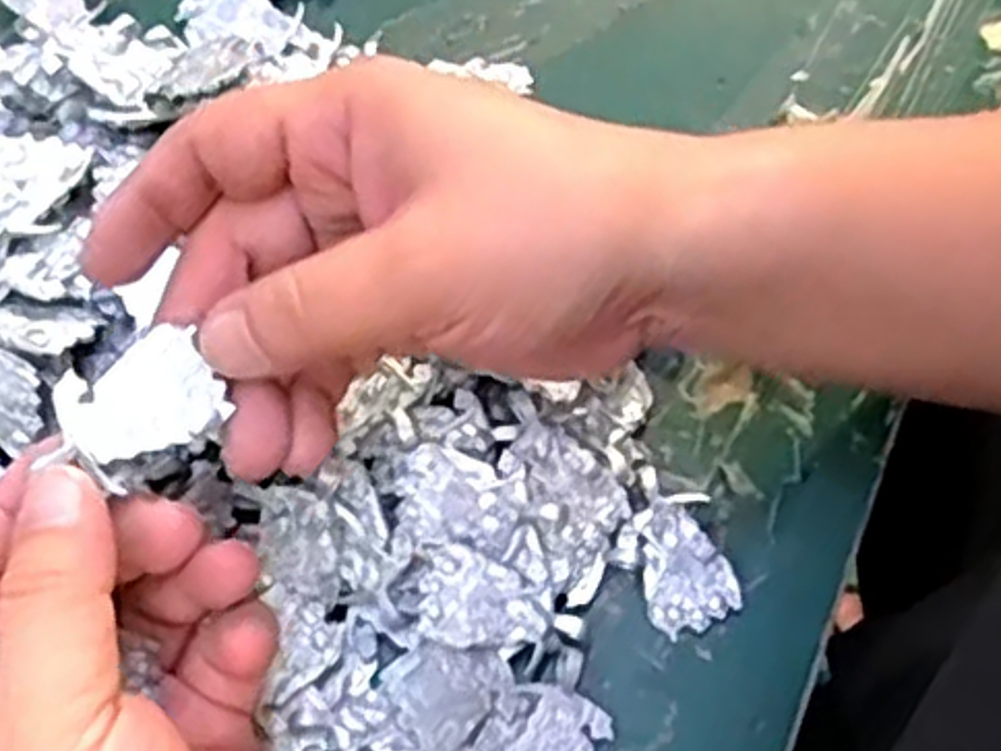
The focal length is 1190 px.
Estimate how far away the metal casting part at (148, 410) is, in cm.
25.0
